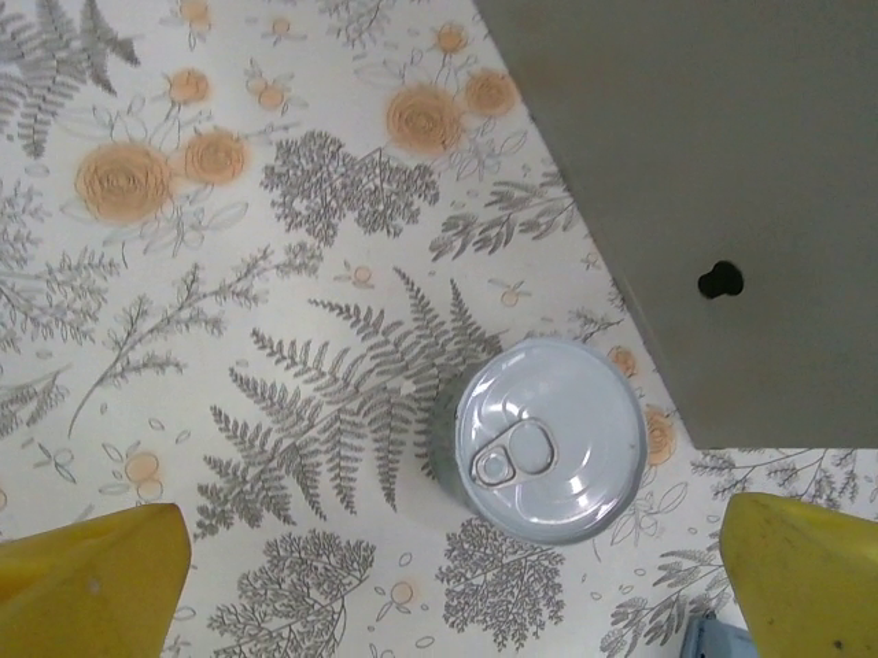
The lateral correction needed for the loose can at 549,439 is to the right.
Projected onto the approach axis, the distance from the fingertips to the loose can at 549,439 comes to 8.7 cm.
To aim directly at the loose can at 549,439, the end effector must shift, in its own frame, down.
